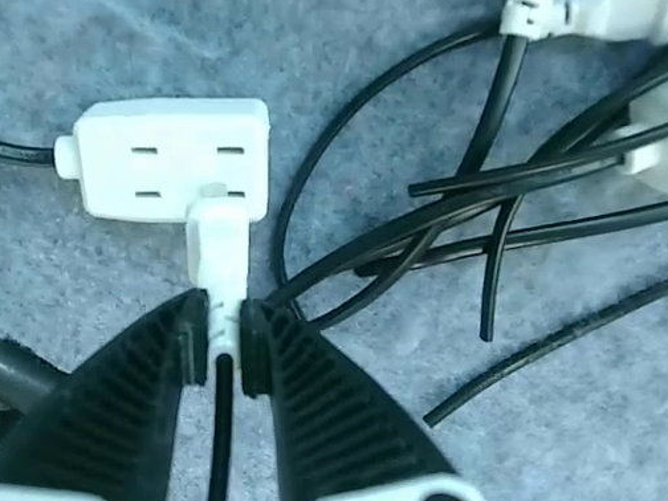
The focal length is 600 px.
Suppose the white outlet socket block at (143, 157) gets bumped rightward in the photo. Does that move it toward the centre?
Yes
Is a leftward sweep from the image centre the one that risks meeting the white outlet socket block at (143, 157)?
Yes
